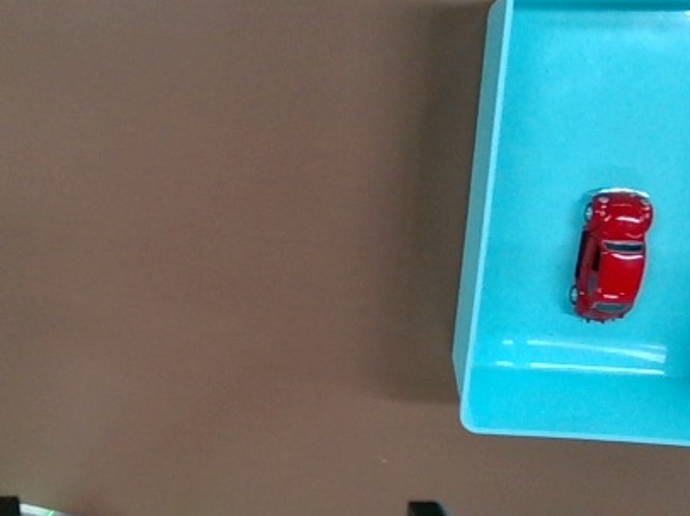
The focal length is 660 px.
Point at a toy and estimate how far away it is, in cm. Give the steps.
Position in the image: (610, 252)
Opposite edges: (602, 320), (623, 191)
Span in pixels = √((623 − 602)² + (320 − 191)²) = 131 px
Actual span ≈ 10.4 cm
Distance from the camera = focal length × actual span / span in pixels = 660 × 10.4 / 131 = 52.4 cm
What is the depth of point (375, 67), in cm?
51.2
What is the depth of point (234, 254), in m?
0.569
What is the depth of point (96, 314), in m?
0.601
